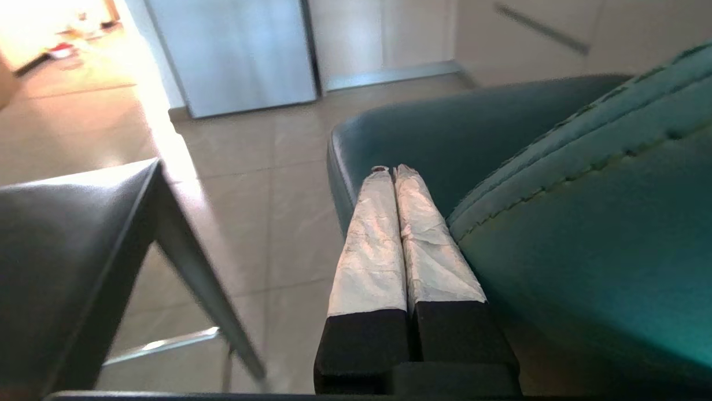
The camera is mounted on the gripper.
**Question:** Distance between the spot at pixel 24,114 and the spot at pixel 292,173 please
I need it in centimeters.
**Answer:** 171

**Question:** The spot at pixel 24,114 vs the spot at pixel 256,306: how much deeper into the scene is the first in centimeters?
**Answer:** 105

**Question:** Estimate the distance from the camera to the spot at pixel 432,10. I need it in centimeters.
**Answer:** 175

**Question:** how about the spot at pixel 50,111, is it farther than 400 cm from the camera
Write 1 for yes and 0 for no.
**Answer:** 0

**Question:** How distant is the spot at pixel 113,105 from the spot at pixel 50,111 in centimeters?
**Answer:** 35

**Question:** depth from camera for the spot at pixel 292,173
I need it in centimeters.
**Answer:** 148

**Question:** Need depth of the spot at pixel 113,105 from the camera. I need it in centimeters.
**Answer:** 207

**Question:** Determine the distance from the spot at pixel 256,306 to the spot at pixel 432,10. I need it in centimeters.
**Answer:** 154

